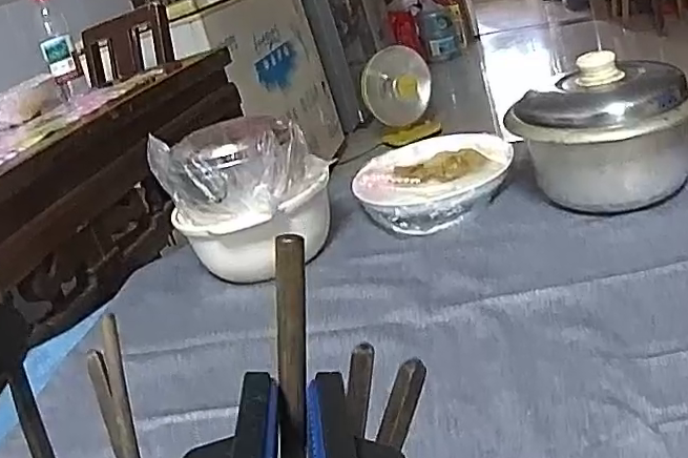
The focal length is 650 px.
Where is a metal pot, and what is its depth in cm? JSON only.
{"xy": [607, 137], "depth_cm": 52.8}
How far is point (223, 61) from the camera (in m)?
1.163
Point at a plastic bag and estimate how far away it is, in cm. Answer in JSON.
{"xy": [240, 169], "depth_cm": 65.3}
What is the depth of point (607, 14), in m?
4.088
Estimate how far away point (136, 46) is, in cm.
162.7
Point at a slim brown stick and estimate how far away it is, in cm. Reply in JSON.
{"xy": [292, 255], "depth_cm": 11.9}
